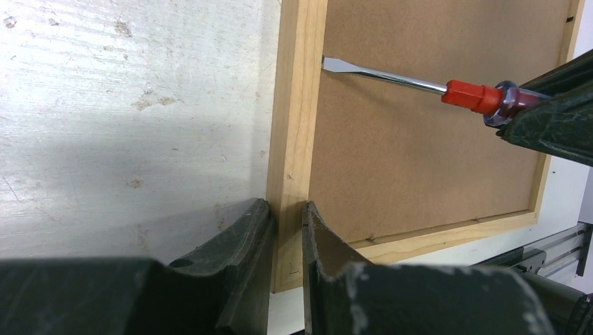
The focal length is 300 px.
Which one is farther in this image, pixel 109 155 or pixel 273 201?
pixel 273 201

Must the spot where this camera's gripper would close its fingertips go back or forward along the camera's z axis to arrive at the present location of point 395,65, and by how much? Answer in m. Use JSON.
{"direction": "forward", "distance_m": 0.021}

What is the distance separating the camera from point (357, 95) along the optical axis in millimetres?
160

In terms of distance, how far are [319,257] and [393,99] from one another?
5.01 inches

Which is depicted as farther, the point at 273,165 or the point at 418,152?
the point at 418,152

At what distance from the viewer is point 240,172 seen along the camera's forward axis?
13.3cm

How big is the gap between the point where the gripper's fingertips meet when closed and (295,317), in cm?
6.6

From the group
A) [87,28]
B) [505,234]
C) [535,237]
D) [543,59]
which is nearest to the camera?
[87,28]

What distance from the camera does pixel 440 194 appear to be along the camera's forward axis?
0.219 metres

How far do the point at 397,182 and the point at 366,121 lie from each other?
0.049 m

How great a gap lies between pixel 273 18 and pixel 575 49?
334mm

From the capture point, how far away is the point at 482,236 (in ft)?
0.831

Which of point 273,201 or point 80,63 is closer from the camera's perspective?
point 80,63

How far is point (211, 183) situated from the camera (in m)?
0.127

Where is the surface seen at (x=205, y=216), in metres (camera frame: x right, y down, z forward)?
(-0.038, 0.019, 0.128)

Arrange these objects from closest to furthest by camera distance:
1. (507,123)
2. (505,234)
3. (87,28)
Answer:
(87,28) < (507,123) < (505,234)

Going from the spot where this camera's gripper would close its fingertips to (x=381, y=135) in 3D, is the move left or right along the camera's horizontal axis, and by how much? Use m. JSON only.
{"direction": "right", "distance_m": 0.055}

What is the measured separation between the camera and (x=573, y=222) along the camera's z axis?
0.403m

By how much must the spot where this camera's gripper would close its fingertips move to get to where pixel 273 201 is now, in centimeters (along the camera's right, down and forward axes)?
(-0.5, -0.3, -0.9)

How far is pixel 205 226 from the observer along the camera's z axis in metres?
0.129

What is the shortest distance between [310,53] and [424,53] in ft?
0.298

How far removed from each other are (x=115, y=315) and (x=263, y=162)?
0.110 metres

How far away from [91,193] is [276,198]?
0.234 ft

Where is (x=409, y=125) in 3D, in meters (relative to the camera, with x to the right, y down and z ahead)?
(0.071, -0.028, 0.187)

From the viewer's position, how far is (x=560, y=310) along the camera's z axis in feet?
0.952

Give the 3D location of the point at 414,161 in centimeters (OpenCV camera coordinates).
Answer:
(7.7, -0.6, 19.6)

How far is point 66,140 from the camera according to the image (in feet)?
0.322
